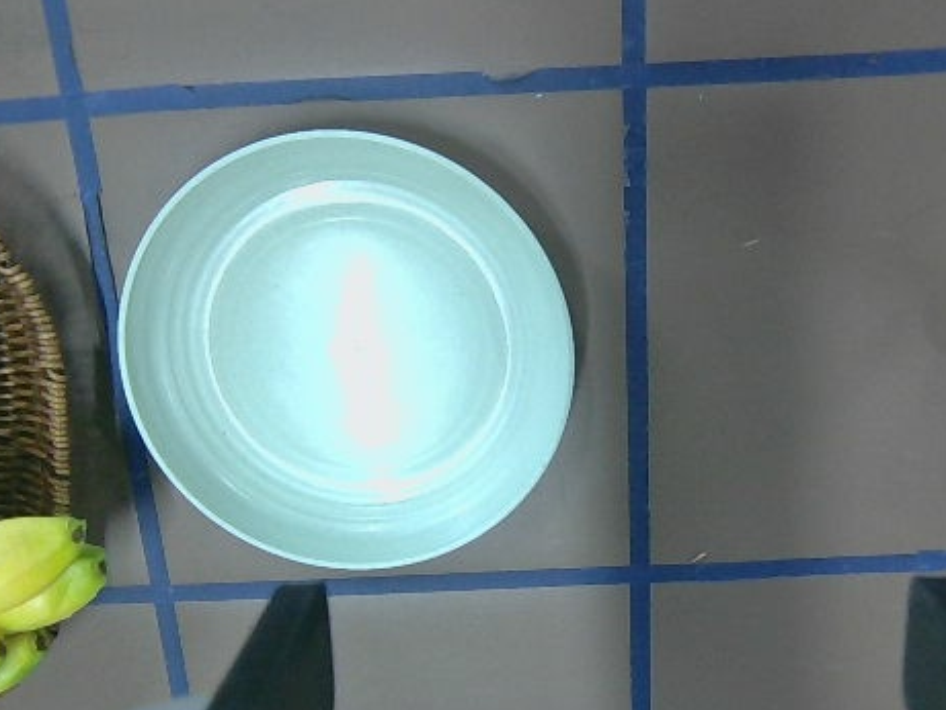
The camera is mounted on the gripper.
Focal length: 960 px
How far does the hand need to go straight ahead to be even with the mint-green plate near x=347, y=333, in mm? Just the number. 271
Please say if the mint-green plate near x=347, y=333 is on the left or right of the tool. left
